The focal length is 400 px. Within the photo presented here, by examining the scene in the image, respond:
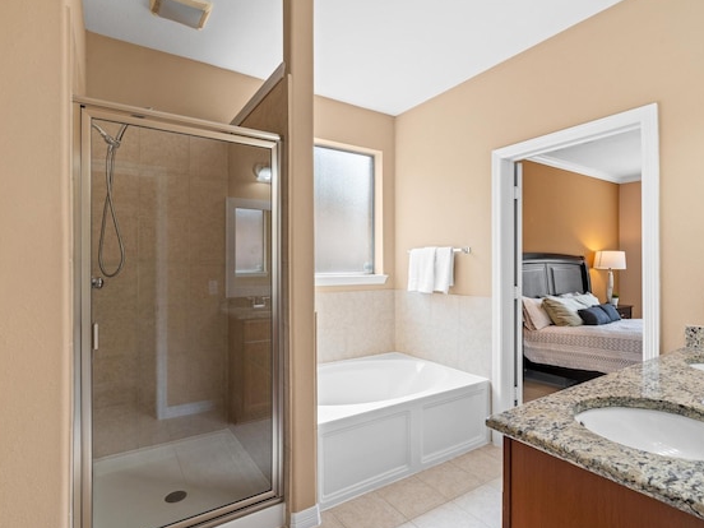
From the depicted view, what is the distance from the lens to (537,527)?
0.84 m

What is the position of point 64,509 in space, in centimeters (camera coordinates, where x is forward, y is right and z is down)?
(119, -87, 74)

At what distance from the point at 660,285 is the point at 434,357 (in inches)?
66.1

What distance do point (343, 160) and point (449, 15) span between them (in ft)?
4.74

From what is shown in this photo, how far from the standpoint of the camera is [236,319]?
2148mm

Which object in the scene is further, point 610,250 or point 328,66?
point 610,250

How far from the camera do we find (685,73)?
1939 millimetres

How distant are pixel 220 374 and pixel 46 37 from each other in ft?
5.51

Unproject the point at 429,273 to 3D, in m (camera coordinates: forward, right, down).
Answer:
(3.17, 0.61, 0.08)

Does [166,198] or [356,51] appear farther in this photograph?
[356,51]

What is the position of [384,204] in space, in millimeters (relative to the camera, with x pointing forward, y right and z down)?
(3625, 292, -539)

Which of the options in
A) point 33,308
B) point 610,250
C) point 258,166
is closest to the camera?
point 33,308

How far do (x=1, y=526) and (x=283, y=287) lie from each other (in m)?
1.21

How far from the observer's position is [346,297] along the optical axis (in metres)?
3.35

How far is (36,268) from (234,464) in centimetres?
136

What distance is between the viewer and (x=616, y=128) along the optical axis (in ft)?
7.19

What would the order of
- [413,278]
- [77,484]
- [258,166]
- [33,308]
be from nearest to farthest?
[33,308] → [77,484] → [258,166] → [413,278]

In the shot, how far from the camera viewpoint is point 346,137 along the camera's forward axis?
3377 mm

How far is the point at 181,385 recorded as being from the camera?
219 centimetres

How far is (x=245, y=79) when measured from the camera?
115 inches

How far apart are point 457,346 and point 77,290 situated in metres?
2.52

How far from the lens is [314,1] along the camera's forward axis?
2.11 metres

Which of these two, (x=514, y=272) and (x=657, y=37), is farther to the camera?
(x=514, y=272)
